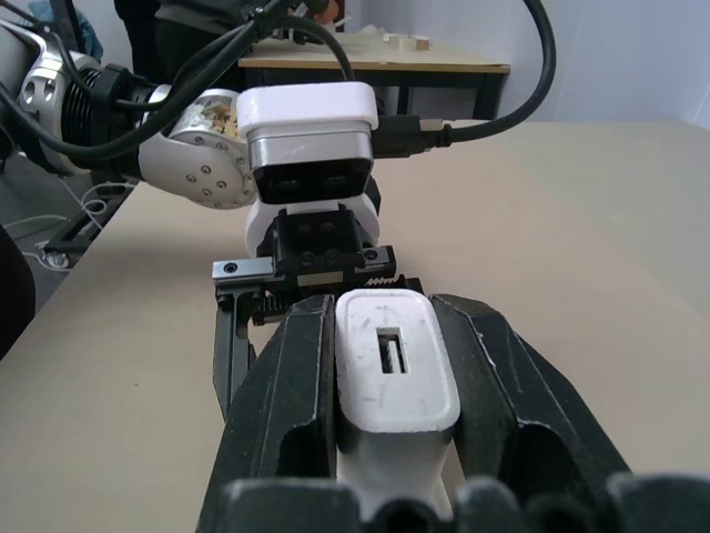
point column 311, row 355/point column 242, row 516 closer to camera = point column 242, row 516
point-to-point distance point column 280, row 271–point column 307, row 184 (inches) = 1.4
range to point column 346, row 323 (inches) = 3.6
